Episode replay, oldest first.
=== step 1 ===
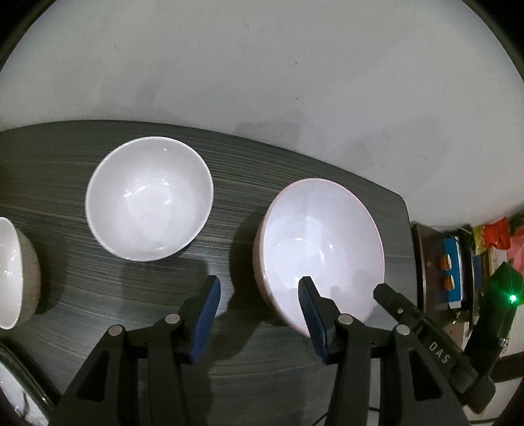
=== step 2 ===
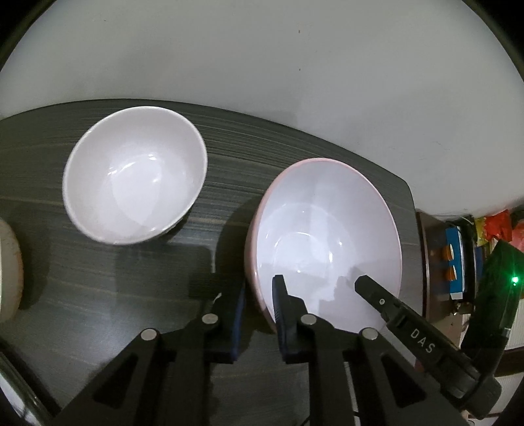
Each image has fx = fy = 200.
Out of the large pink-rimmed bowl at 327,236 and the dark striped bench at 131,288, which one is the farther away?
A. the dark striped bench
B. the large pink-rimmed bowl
B
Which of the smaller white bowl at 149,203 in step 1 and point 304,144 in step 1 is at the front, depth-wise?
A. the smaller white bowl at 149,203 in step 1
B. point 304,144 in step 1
A
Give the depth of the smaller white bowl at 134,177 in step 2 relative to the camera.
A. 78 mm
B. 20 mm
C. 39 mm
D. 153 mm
D
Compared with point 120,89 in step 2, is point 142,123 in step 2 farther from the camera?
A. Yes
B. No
B
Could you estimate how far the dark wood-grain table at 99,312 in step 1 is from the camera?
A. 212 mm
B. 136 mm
B
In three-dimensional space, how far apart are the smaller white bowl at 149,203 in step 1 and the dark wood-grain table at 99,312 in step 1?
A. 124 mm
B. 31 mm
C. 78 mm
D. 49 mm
A
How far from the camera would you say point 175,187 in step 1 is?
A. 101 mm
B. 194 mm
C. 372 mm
B
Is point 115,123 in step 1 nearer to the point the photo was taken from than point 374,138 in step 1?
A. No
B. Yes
B
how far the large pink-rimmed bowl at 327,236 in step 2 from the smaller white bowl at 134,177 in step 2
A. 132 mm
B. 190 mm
B
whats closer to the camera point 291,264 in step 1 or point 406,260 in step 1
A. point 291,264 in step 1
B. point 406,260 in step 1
A
